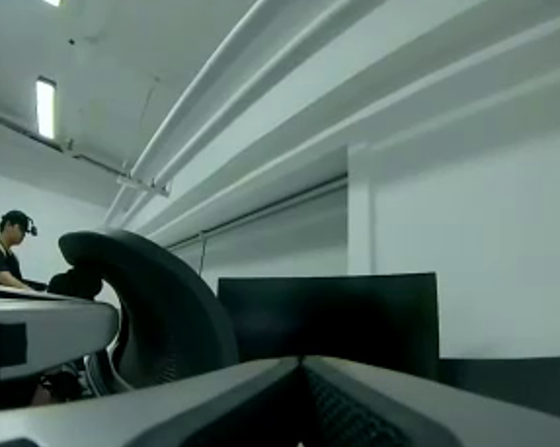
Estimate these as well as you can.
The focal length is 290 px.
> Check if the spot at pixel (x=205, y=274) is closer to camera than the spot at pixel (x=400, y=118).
No.
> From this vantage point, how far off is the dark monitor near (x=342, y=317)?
About 69.2 centimetres.
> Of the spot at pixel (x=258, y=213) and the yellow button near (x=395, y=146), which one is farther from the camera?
Can't see any yellow button.
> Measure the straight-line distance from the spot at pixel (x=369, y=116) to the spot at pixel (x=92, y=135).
About 394.1 centimetres.
